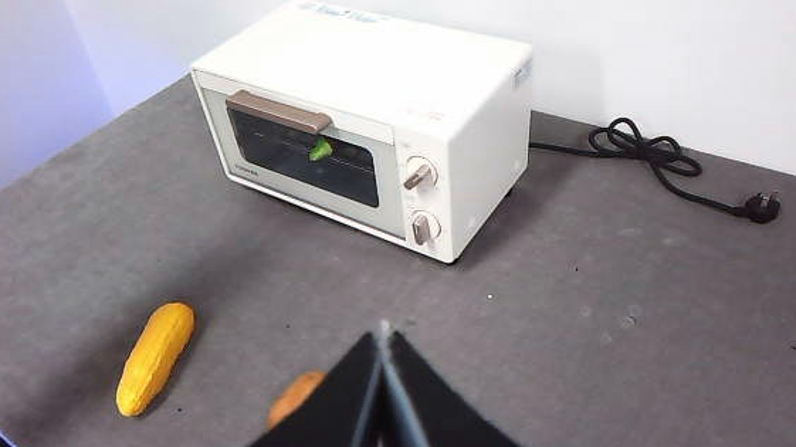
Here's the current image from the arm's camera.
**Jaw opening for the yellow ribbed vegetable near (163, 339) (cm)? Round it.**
about 4 cm

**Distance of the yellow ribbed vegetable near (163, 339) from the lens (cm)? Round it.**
about 68 cm

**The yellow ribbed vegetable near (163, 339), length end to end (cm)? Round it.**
about 13 cm

